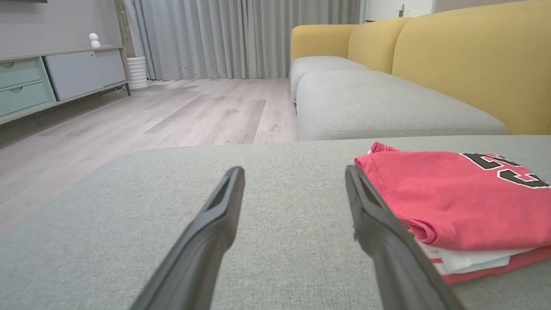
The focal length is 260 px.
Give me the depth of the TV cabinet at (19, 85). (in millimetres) 1647 millimetres
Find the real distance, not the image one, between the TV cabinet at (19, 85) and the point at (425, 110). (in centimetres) 227 centimetres
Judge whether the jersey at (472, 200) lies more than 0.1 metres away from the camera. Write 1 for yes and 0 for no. 1
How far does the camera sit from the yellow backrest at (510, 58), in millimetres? 700 millimetres
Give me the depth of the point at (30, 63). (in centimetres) 172 centimetres
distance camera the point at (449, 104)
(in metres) 0.77 metres
